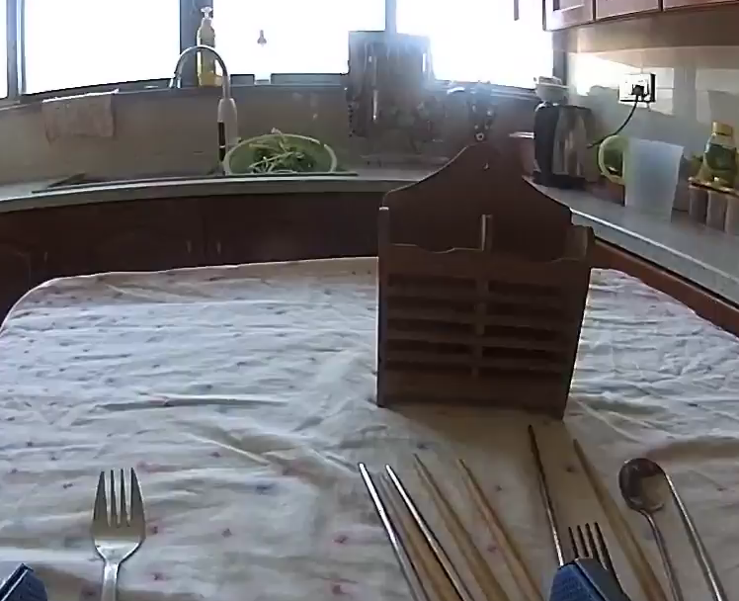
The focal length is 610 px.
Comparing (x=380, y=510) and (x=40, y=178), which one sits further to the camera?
(x=40, y=178)

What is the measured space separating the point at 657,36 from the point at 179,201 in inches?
52.34

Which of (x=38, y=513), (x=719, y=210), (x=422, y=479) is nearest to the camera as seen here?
(x=38, y=513)

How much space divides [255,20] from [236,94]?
1.120 ft

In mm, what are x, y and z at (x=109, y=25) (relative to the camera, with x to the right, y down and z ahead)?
(-867, -1000, 1852)

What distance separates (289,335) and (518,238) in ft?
0.738

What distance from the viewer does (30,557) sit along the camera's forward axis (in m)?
0.244

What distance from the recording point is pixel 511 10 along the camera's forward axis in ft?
6.222

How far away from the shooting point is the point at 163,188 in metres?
1.318

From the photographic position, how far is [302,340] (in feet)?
1.780

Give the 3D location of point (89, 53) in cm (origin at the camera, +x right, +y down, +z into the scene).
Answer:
(-94.3, -90.3, 186.5)

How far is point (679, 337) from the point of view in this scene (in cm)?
60.8

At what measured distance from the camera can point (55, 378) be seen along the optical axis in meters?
0.448

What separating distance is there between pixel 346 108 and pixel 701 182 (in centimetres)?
110.6

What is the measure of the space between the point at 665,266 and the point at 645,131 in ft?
3.407

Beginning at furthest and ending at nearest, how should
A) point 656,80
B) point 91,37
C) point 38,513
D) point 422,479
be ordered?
1. point 91,37
2. point 656,80
3. point 422,479
4. point 38,513

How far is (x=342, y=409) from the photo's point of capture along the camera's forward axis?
0.415 metres

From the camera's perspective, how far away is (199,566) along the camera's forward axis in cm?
25.6

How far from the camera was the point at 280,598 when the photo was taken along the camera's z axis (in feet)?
0.797

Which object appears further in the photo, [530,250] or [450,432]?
[530,250]

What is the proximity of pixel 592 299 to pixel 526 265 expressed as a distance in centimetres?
35.5

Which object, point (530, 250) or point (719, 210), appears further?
point (719, 210)

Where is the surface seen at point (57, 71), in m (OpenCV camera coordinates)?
(-1.063, -0.853, 1.860)
